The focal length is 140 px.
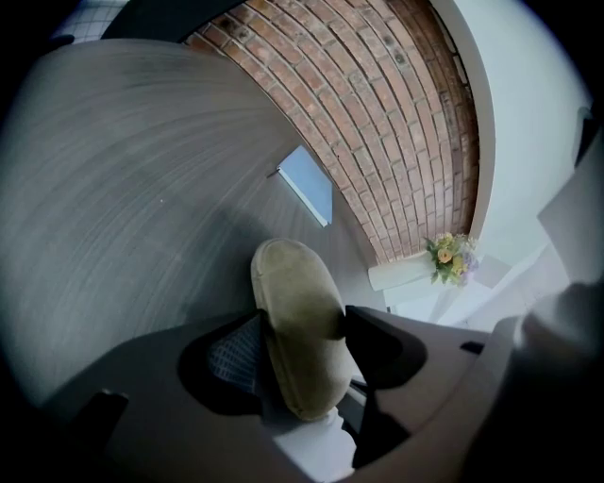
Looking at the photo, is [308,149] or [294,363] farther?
[308,149]

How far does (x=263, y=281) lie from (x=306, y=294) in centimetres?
2.9

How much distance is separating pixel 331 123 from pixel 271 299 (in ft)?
1.829

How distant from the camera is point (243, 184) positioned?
15.0cm

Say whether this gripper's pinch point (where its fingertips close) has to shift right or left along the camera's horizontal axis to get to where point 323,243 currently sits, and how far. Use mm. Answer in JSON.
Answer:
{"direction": "right", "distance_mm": 30}

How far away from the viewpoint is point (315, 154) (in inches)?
19.57

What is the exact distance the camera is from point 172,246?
76 mm

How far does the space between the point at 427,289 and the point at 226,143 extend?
1.308 m

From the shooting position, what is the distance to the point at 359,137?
42.8 centimetres

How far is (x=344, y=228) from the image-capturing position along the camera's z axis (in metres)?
0.433

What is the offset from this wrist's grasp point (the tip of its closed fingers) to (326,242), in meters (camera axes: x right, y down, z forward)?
(0.037, -0.047, 0.166)

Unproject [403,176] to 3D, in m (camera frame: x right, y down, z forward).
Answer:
(0.428, -0.269, 0.506)

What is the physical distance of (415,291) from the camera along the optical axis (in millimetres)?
862

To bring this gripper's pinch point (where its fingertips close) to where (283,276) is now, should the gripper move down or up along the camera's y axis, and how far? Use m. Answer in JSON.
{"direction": "up", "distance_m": 0.029}

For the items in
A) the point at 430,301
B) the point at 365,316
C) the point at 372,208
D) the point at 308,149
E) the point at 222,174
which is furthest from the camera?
the point at 430,301

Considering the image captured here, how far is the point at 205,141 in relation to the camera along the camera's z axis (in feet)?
0.395

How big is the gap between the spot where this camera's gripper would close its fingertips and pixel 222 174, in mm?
153

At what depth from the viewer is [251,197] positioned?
0.154 metres

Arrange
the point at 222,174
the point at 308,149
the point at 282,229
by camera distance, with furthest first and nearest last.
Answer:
the point at 308,149 → the point at 282,229 → the point at 222,174

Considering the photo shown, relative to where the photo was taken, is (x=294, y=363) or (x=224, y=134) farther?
(x=224, y=134)

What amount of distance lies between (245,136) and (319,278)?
0.229m

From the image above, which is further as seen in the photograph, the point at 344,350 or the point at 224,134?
the point at 224,134

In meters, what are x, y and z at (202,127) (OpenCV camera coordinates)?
(-0.117, -0.131, 0.120)

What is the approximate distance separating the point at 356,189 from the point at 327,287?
0.591m

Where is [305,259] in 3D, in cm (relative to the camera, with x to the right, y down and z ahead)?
(0.2, 1.4, 9.9)

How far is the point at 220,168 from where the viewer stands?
0.129 metres

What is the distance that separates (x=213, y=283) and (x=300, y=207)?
0.608 feet
